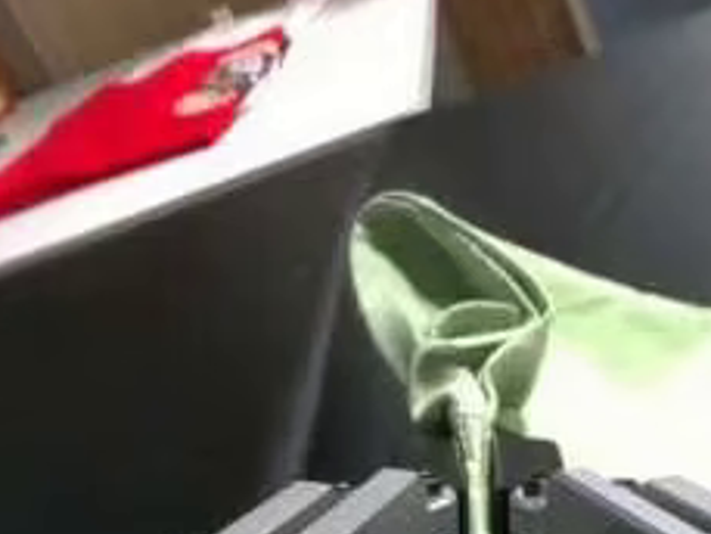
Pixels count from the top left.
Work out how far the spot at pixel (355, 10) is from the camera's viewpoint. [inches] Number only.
39.3
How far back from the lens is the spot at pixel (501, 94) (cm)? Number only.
62.0
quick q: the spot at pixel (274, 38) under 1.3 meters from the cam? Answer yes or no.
yes
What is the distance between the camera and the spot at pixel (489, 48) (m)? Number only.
1.205
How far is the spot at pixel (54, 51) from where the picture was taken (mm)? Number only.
1418
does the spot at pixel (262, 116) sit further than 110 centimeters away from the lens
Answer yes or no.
no
